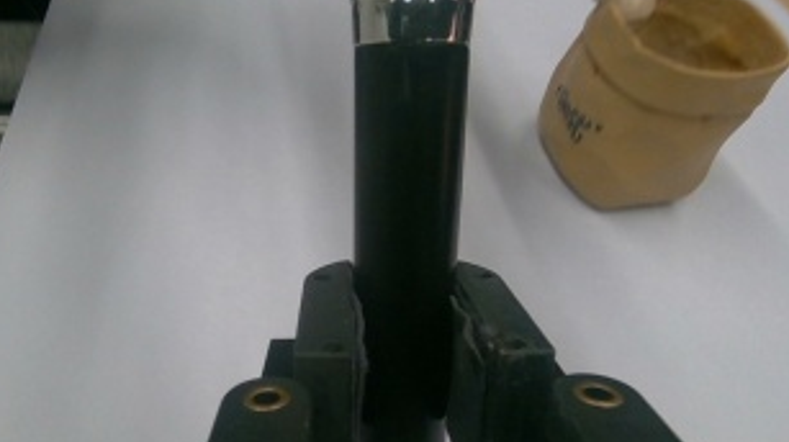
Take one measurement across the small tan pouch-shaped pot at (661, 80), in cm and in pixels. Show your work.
True size: about 7.4 cm
Edge pixels: (580, 37), (722, 143)
Size in pixels = sqrt((722 - 580)^2 + (143 - 37)^2) = 177 px
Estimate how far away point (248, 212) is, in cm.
24.9
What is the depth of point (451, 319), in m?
0.092
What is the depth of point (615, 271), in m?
0.242
